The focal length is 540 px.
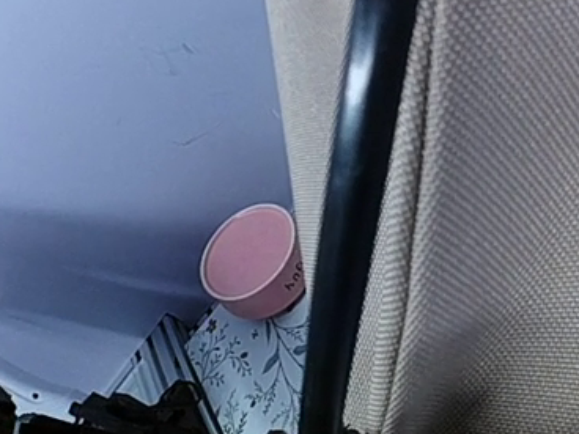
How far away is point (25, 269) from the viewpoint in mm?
636

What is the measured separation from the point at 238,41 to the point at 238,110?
0.276ft

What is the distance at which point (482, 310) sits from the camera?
80mm

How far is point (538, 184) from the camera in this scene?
7.5 centimetres

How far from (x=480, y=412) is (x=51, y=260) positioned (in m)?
0.65

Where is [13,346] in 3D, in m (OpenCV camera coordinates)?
(-0.393, 0.190, 0.685)

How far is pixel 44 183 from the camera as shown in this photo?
0.59 m

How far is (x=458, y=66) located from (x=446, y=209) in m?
0.02

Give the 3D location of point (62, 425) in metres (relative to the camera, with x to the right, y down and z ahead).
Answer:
(-0.089, 0.083, 0.189)

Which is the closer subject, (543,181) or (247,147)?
(543,181)

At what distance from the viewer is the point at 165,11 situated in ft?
1.78

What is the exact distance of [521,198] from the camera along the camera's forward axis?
0.07 m

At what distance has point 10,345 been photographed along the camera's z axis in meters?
0.68

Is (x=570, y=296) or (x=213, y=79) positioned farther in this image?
(x=213, y=79)

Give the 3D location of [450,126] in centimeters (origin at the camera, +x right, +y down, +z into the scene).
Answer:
(2.2, -1.2, 6.9)

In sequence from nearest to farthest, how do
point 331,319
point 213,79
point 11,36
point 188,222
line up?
point 331,319
point 11,36
point 213,79
point 188,222

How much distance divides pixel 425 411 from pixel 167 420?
1.782ft

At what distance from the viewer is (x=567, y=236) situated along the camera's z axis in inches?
3.03

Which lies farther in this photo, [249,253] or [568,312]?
[249,253]

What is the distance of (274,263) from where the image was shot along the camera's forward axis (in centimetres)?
56.2

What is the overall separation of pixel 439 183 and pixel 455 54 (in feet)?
0.06

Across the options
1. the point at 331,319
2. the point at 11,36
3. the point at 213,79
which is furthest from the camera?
the point at 213,79
